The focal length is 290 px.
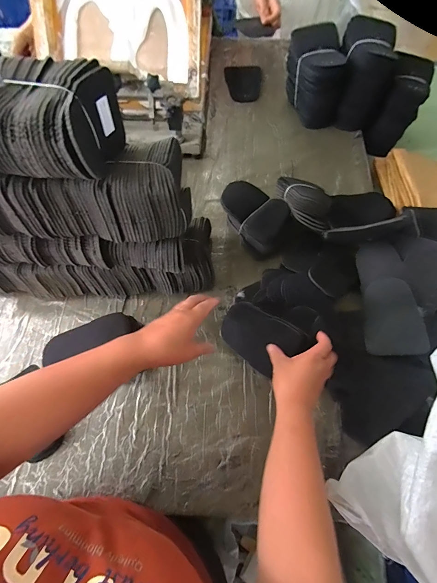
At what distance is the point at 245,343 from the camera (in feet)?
1.695

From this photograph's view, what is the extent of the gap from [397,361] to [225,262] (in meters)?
0.367

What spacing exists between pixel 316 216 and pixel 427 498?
45.0 centimetres

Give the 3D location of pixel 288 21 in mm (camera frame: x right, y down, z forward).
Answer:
(209, -800, 860)

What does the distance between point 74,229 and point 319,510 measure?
47.3 centimetres

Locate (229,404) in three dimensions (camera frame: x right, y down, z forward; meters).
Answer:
(0.020, 0.201, 0.515)

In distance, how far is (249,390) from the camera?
0.523 metres

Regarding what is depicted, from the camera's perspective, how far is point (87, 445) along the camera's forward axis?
48.7 centimetres

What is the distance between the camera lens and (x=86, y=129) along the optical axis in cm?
34.2

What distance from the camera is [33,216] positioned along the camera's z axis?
1.294 ft

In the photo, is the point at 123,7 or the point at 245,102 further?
the point at 245,102

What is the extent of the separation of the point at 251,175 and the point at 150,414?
0.571 meters

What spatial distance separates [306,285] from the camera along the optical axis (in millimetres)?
538

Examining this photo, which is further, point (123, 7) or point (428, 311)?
point (123, 7)

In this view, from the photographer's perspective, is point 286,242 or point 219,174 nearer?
point 286,242

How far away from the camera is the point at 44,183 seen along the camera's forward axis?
35.7 cm

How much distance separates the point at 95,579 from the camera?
0.699ft

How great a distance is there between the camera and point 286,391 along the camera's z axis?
1.356 feet

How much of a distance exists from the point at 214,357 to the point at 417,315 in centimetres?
36.3

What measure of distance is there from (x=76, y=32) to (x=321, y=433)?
3.158 feet

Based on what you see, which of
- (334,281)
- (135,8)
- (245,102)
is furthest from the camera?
(245,102)

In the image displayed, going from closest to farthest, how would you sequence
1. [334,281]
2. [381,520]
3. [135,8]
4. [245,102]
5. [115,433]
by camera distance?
[381,520] → [115,433] → [334,281] → [135,8] → [245,102]

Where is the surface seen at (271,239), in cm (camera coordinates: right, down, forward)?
(10.7, -10.6, 58.7)
